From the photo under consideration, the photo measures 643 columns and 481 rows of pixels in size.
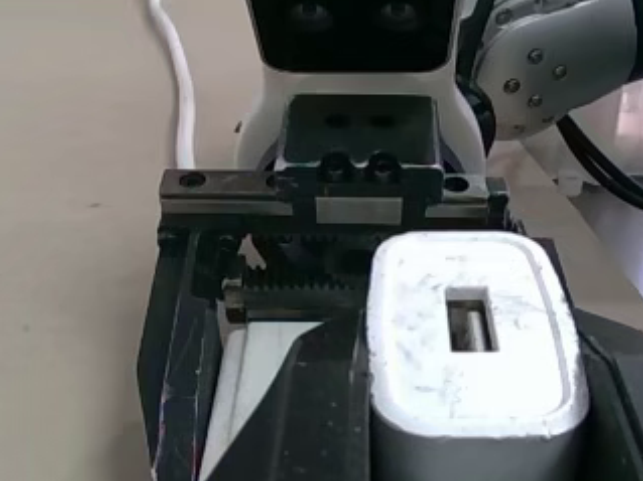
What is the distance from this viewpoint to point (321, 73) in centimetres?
17.7

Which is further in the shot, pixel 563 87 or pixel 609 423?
pixel 563 87

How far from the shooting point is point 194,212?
17.6cm

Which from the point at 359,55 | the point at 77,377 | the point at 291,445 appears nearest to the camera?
the point at 291,445

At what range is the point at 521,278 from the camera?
0.306ft

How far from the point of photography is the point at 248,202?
175mm

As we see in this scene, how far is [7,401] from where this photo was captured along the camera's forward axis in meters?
0.21

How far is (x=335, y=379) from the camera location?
0.08 metres

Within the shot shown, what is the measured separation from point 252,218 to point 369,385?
0.10 meters

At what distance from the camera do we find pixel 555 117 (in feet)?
0.91

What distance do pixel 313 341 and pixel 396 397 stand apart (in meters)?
0.01

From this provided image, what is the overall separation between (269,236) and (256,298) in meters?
0.01

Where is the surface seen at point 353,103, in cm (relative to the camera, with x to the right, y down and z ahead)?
(0.7, -3.1, 18.1)

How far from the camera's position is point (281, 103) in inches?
7.46

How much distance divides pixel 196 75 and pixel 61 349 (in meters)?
0.22

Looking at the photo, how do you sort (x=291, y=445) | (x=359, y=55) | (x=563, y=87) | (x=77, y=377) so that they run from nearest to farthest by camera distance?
(x=291, y=445) < (x=359, y=55) < (x=77, y=377) < (x=563, y=87)

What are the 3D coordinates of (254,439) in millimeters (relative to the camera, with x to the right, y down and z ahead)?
(-6, 18, 72)

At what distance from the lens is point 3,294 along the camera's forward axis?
0.25 m

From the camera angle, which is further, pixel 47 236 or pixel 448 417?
pixel 47 236

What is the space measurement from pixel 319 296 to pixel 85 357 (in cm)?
7.9

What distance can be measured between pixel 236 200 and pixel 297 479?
0.12m

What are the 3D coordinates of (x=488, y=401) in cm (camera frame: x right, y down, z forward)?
(1.6, 1.6, 7.6)
